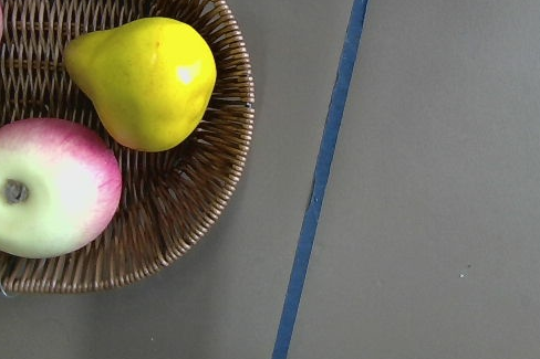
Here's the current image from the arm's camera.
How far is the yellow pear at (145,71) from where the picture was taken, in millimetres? It's 268 millimetres away.
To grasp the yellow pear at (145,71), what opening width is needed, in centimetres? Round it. About 7 centimetres.
